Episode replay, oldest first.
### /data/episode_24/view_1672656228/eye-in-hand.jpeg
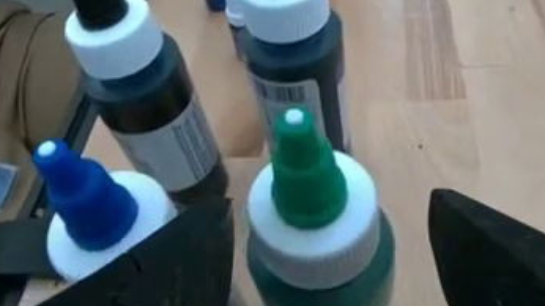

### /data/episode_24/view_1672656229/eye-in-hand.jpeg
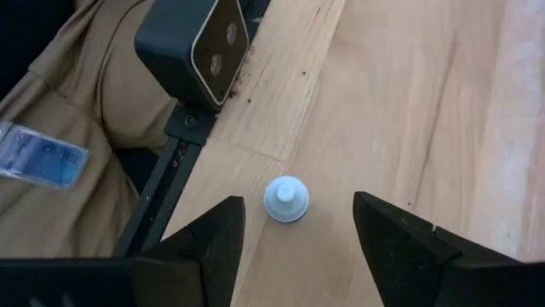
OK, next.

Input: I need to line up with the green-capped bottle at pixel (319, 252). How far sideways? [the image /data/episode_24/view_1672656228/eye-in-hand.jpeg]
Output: Left: 0.4 centimeters.
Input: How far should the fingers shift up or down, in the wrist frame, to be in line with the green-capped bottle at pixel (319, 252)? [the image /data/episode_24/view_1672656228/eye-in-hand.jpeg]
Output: Down: 0.5 centimeters.
